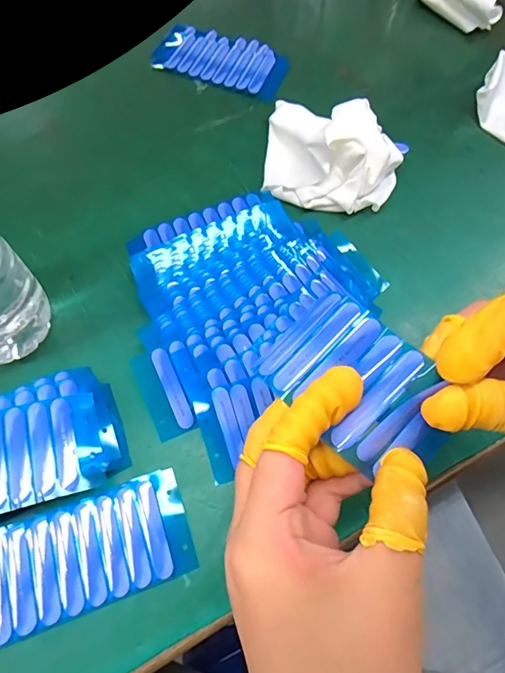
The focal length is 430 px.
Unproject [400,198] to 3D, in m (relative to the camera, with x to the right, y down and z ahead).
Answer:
(0.119, -0.111, 0.342)

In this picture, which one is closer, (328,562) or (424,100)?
(328,562)

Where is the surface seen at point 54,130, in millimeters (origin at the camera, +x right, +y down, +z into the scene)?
(-173, -180, 372)

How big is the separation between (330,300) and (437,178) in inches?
8.79

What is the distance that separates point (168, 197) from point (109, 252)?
0.07 metres

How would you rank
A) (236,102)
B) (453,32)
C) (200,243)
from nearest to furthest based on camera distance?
(200,243), (236,102), (453,32)

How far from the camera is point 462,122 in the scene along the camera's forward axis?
1.249 feet

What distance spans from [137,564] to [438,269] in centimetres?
27.7

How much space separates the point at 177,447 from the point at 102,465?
0.144 feet

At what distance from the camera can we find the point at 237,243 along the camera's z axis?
294 millimetres

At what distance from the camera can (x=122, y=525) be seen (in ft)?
0.78

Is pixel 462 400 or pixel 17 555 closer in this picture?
pixel 462 400

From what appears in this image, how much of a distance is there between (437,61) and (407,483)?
0.44 metres

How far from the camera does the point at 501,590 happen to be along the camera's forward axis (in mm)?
367

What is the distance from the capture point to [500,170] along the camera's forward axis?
0.36m

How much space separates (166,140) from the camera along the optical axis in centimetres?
36.2

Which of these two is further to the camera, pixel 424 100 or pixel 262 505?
pixel 424 100

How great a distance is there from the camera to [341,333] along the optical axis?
7.38 inches

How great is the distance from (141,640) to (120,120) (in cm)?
38.1

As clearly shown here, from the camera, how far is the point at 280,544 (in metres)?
0.14

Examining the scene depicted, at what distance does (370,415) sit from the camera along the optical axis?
0.580 feet

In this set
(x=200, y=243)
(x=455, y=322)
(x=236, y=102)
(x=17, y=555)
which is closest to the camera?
(x=455, y=322)

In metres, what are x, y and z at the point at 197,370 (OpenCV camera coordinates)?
(-0.034, 0.021, 0.261)
